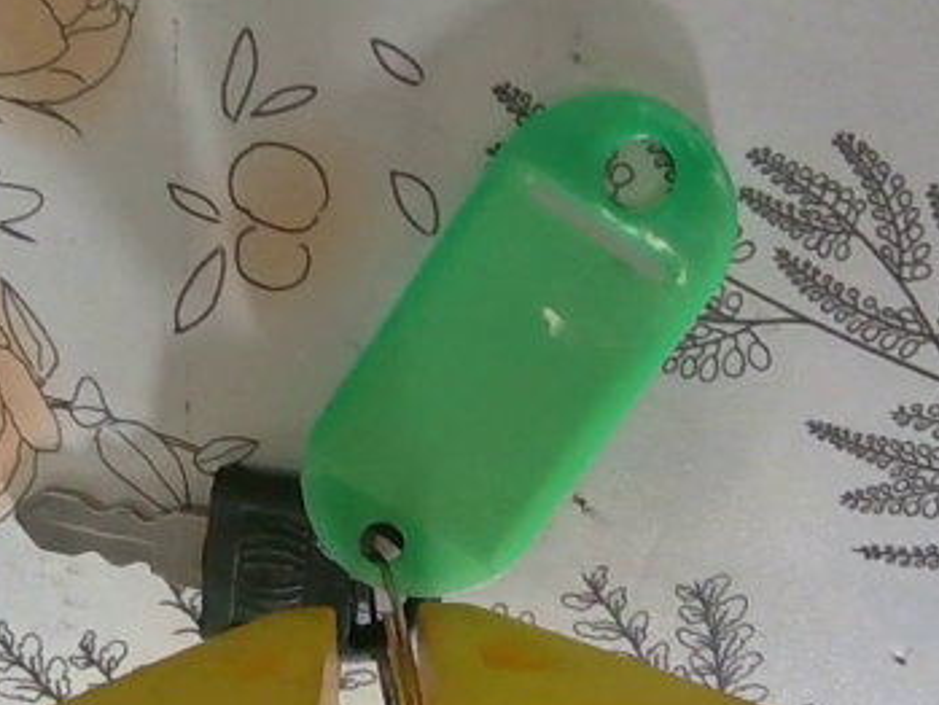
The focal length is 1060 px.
(1) Compared with the jaws, is the black-headed key at [251, 555] on the left or the right?
Solution: Left.
